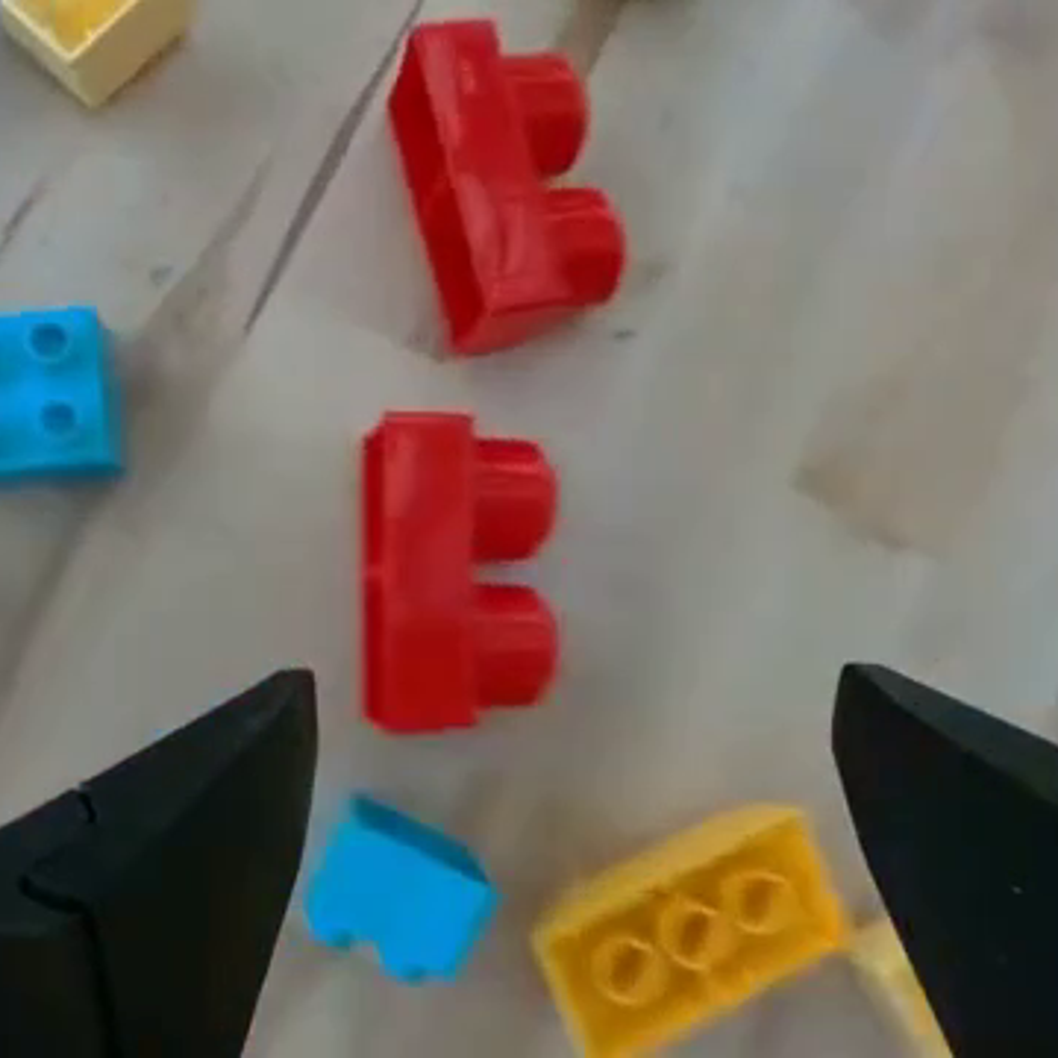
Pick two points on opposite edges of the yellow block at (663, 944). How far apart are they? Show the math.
Actual size ≈ 6.4 cm
Edges: (557, 998), (823, 865)
Size in pixels = √((823 − 557)² + (998 − 865)²) = 297 px
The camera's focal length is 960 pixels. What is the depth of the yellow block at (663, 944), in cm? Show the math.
Distance = focal length × actual size / size in pixels = 960 × 6.4 / 297 = 20.7 cm
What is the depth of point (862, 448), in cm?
23.9
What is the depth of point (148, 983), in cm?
6.6
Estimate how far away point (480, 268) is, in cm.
19.3
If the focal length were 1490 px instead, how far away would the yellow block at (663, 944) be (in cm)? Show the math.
Distance = focal length × actual size / size in pixels = 1490 × 6.4 / 297 = 32.1 cm
